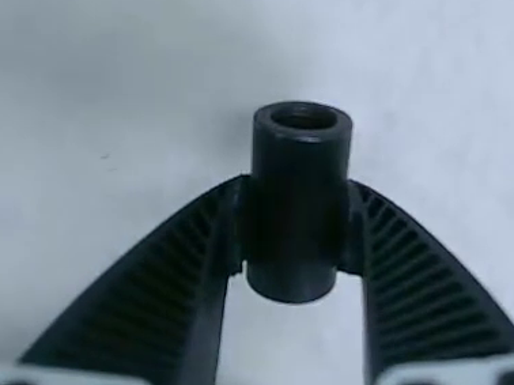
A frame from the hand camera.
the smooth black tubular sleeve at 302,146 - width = 2 cm.
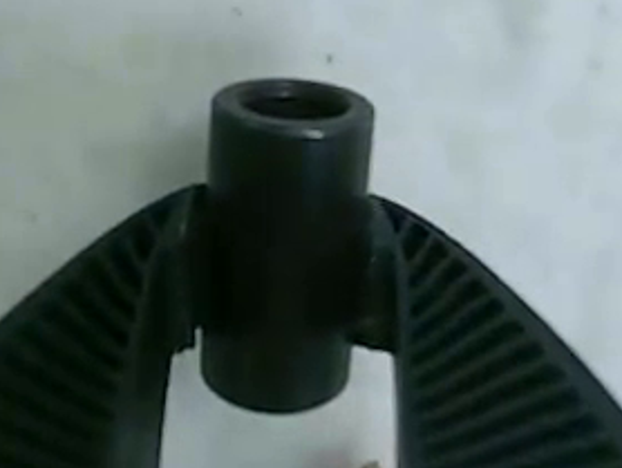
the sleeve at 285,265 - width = 2 cm.
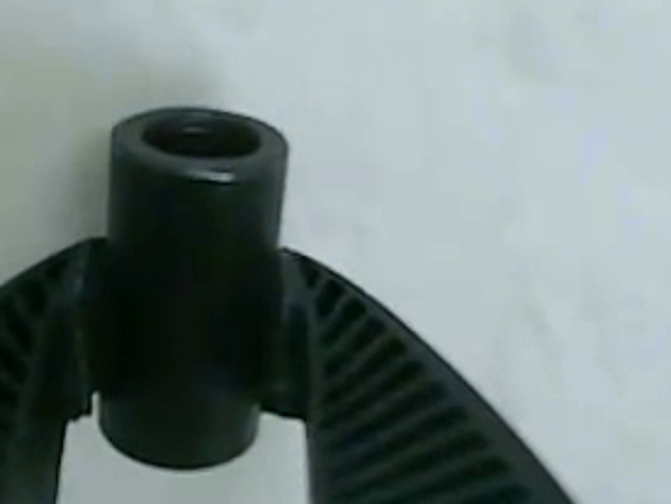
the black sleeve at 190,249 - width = 2 cm.
